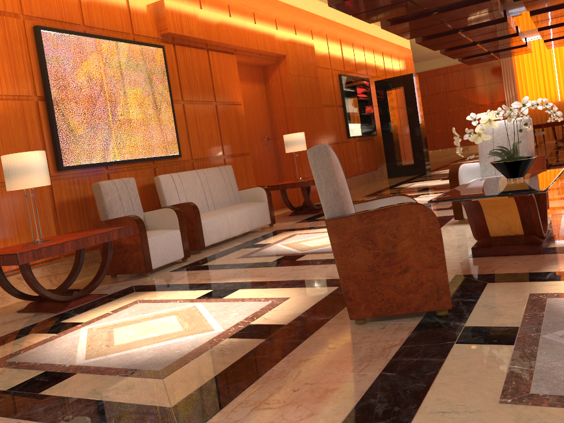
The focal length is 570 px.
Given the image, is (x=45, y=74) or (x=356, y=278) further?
(x=45, y=74)

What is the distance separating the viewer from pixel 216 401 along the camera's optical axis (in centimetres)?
233

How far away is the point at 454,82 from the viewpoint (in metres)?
24.7

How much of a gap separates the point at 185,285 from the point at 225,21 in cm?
508

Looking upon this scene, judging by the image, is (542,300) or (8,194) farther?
(8,194)

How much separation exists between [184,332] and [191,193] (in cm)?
383

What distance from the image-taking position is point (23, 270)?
427cm

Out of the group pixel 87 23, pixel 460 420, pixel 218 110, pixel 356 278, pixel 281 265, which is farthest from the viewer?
pixel 218 110

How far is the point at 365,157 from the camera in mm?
13927

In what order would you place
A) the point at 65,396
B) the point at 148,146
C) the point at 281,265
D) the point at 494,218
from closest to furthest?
the point at 65,396
the point at 494,218
the point at 281,265
the point at 148,146

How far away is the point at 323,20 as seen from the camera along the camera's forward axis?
12.4m

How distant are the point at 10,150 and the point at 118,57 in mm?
1881

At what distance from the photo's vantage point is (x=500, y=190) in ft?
12.7

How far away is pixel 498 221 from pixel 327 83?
28.0 ft

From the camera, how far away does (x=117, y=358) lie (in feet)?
10.1

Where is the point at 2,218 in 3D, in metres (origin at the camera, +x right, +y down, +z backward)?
(-2.52, 0.06, -5.11)

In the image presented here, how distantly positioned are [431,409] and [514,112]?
126 inches

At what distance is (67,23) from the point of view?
5978 millimetres

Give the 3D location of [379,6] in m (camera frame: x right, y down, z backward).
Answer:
(1.71, -3.58, -9.98)

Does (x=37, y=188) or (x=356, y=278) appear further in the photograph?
(x=37, y=188)

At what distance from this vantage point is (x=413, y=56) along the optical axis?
23100 millimetres

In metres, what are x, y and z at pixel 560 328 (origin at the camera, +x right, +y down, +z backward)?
(1.22, 0.51, -2.59)

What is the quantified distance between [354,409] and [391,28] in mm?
11173
